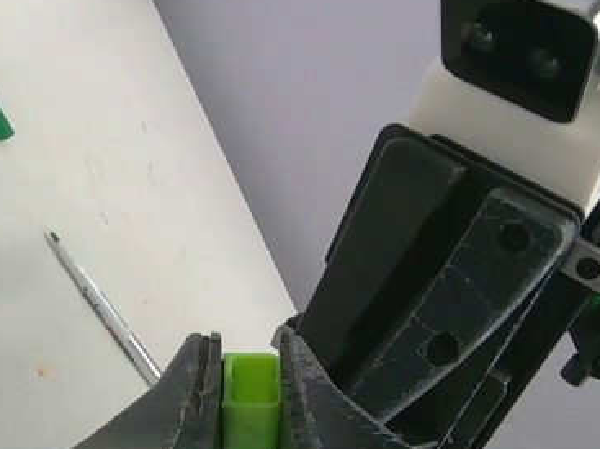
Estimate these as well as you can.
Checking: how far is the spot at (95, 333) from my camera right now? About 39.3 cm
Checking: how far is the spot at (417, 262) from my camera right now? About 17.3 cm
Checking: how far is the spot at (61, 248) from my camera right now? About 39.4 cm
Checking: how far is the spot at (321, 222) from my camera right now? About 75.8 cm
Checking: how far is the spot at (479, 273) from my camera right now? About 16.2 cm
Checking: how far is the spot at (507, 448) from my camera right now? About 72.6 cm
